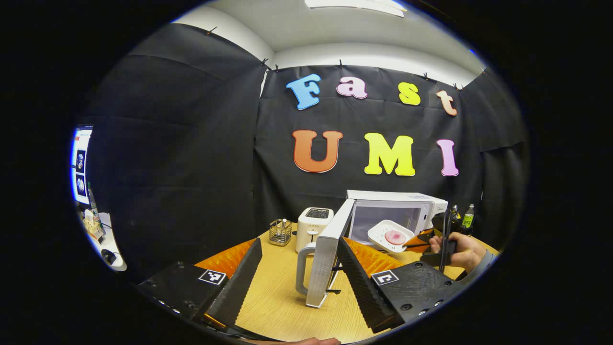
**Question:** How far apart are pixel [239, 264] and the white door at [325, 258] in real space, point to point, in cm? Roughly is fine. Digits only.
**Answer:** 14

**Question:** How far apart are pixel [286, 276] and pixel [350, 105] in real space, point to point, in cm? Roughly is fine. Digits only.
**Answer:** 107

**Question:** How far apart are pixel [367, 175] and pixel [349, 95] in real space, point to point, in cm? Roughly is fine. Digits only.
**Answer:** 63

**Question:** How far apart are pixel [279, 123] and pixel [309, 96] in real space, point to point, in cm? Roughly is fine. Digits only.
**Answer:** 30

